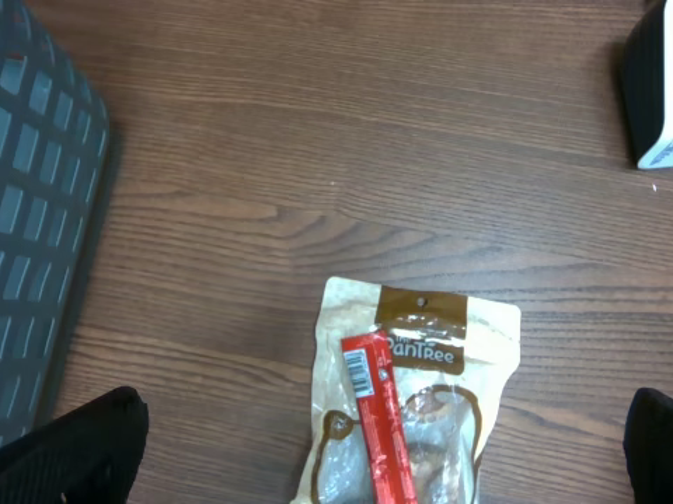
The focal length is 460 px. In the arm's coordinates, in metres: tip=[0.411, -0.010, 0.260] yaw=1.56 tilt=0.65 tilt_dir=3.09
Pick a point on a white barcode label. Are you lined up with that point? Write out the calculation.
White barcode label: pixel (355, 357)
Spot straight below the gripper: (366, 364)
Offset right in the picture ≈ -0.008 m
Offset up in the picture ≈ 0.005 m
Picture right, in the arm's axes = (cos(yaw), sin(yaw)) = (cos(1.56), sin(1.56)) = (0.011, 1.000)
Picture up, in the arm's axes = (-sin(yaw), cos(yaw)) = (-1.000, 0.011)
Move = offset right · picture right + offset up · picture up = -0.008 · (0.011, 1.000) + 0.005 · (-1.000, 0.011) = (-0.005, -0.008) m
Goal = tip + move = (0.411, -0.010) + (-0.005, -0.008) = (0.406, -0.018) m
Distance to move = √((-0.005)² + (-0.008)²) = 0.009 m
Lined up (within 0.02 m)? 0.009 < 0.02, so yes
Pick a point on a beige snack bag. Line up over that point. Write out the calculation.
Beige snack bag: pixel (454, 333)
Spot straight below the gripper: (366, 364)
Offset right in the picture ≈ 0.067 m
Offset up in the picture ≈ 0.023 m
Picture right, in the arm's axes = (cos(yaw), sin(yaw)) = (cos(1.56), sin(1.56)) = (0.011, 1.000)
Picture up, in the arm's axes = (-sin(yaw), cos(yaw)) = (-1.000, 0.011)
Move = offset right · picture right + offset up · picture up = 0.067 · (0.011, 1.000) + 0.023 · (-1.000, 0.011) = (-0.022, 0.067) m
Goal = tip + move = (0.411, -0.010) + (-0.022, 0.067) = (0.389, 0.057) m
Distance to move = √((-0.022)² + 0.067²) = 0.071 m
Lined up before moving (within 0.02 m)? 0.071 ≥ 0.02, so no
